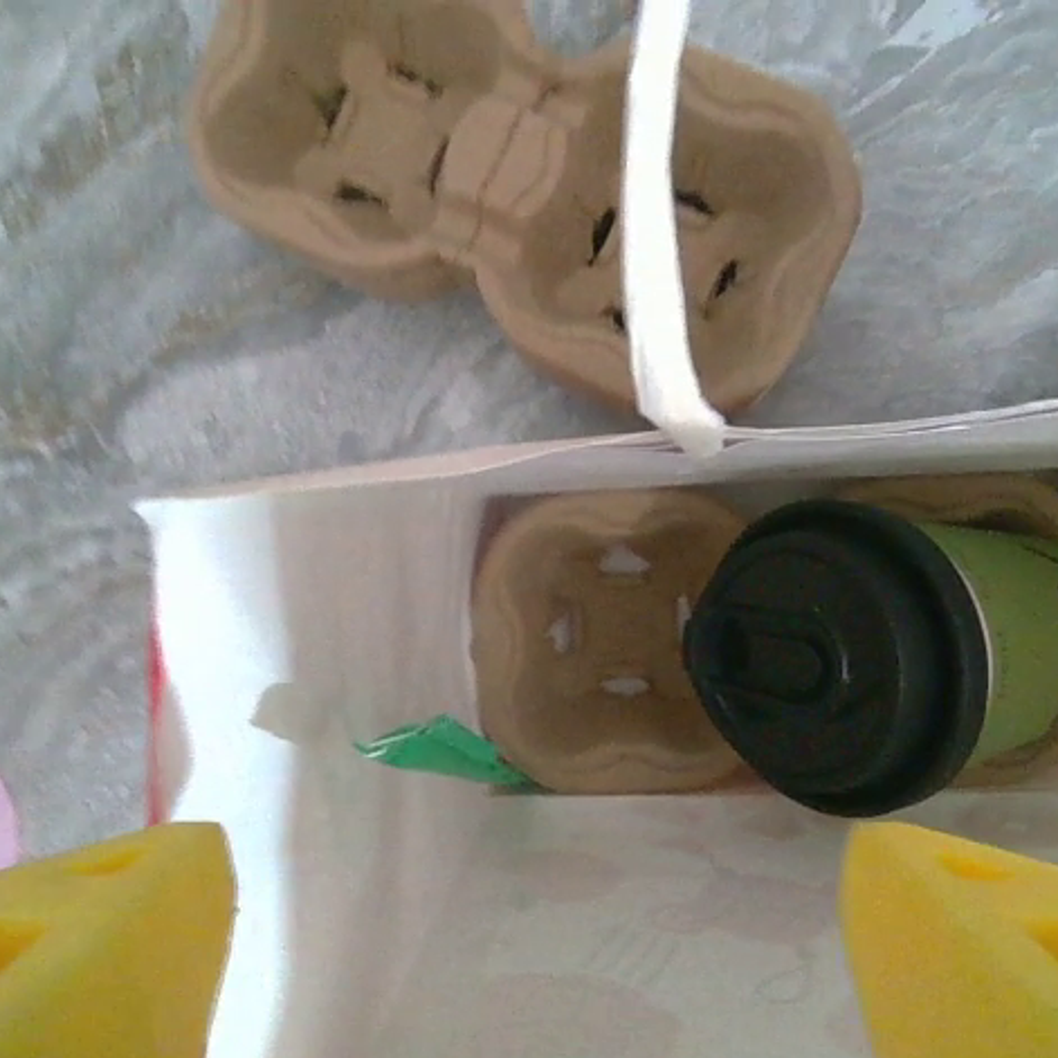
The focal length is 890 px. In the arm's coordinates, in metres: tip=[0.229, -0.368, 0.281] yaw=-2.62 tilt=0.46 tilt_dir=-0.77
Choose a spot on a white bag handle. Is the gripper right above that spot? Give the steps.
White bag handle: at (659, 225)
Going straight down, the gripper lands at: (626, 627)
Gap right in the image ≈ 0.013 m
Gap up in the image ≈ 0.061 m
Image right, in the arm's axes = (cos(yaw), sin(yaw)) = (cos(-2.62), sin(-2.62)) = (-0.867, -0.498)
Image up, in the arm's axes = (-sin(yaw), cos(yaw)) = (0.498, -0.867)
Move = gap right * image right + gap up * image up = 0.013 * (-0.867, -0.498) + 0.061 * (0.498, -0.867) = (0.019, -0.059) m
Target = tip + move = (0.229, -0.368) + (0.019, -0.059) = (0.248, -0.427) m
Distance to move = sqrt(0.019^2 + (-0.059)^2) = 0.062 m
Lined up (within 0.02 m)? 0.062 >= 0.02, so no
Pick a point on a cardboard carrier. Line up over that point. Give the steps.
Cardboard carrier: at (580, 650)
Going straight down, the gripper lands at: (626, 627)
Gap right in the image ≈ -0.018 m
Gap up in the image ≈ -0.009 m
Image right, in the arm's axes = (cos(yaw), sin(yaw)) = (cos(-2.62), sin(-2.62)) = (-0.867, -0.498)
Image up, in the arm's axes = (-sin(yaw), cos(yaw)) = (0.498, -0.867)
Move = gap right * image right + gap up * image up = -0.018 * (-0.867, -0.498) + (-0.009) * (0.498, -0.867) = (0.011, 0.017) m
Target = tip + move = (0.229, -0.368) + (0.011, 0.017) = (0.240, -0.351) m
Distance to move = sqrt(0.011^2 + 0.017^2) = 0.02025 m
Lined up before moving (within 0.02 m)? 0.02025 >= 0.02, so no
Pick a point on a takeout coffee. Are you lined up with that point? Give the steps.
Takeout coffee: at (850, 659)
Going straight down, the gripper lands at: (626, 627)
Gap right in the image ≈ 0.061 m
Gap up in the image ≈ 0.004 m
Image right, in the arm's axes = (cos(yaw), sin(yaw)) = (cos(-2.62), sin(-2.62)) = (-0.867, -0.498)
Image up, in the arm's axes = (-sin(yaw), cos(yaw)) = (0.498, -0.867)
Move = gap right * image right + gap up * image up = 0.061 * (-0.867, -0.498) + 0.004 * (0.498, -0.867) = (-0.051, -0.034) m
Target = tip + move = (0.229, -0.368) + (-0.051, -0.034) = (0.178, -0.402) m
Distance to move = sqrt((-0.051)^2 + (-0.034)^2) = 0.061 m
Lined up (within 0.02 m)? 0.061 >= 0.02, so no
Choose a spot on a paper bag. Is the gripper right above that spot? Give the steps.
Paper bag: at (333, 897)
Going straight down, the gripper lands at: (626, 627)
Gap right in the image ≈ -0.043 m
Gap up in the image ≈ -0.026 m
Image right, in the arm's axes = (cos(yaw), sin(yaw)) = (cos(-2.62), sin(-2.62)) = (-0.867, -0.498)
Image up, in the arm's axes = (-sin(yaw), cos(yaw)) = (0.498, -0.867)
Move = gap right * image right + gap up * image up = -0.043 * (-0.867, -0.498) + (-0.026) * (0.498, -0.867) = (0.024, 0.044) m
Target = tip + move = (0.229, -0.368) + (0.024, 0.044) = (0.253, -0.324) m
Distance to move = sqrt(0.024^2 + 0.044^2) = 0.050 m
Lined up (within 0.02 m)? 0.050 >= 0.02, so no
